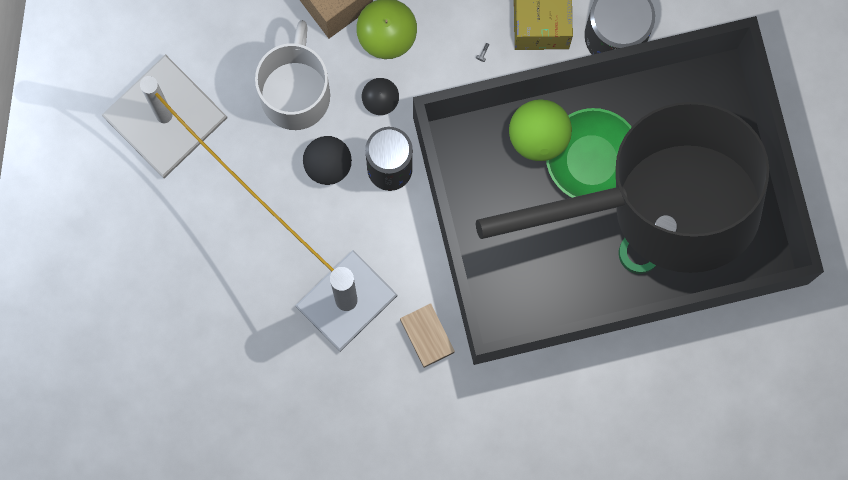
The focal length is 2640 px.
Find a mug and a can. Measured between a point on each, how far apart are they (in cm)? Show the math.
Mug: at (293, 84), depth ≈ 309.4 cm
Can: at (618, 24), depth ≈ 299.7 cm
Offset across the image ≈ 37.9 cm
Depth offset = 309.4 - 299.7 = 9.7 cm
Distance = sqrt(offset across the image^2 + depth offset^2) = sqrt(37.9^2 + 9.7^2) = 39.1 cm
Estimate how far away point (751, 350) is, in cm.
305.7
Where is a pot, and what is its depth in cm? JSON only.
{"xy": [675, 180], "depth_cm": 302.9}
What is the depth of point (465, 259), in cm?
306.7
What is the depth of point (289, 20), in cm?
310.8
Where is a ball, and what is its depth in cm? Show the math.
Pixel: (327, 160)
Opposite edges: (303, 160), (351, 160)
Size in the image = 351 - 303 = 48 px
Physical size ≈ 5.5 cm
Distance from the camera = focal length * physical size / size in the image = 2640 * 5.5 / 48 = 302.5 cm
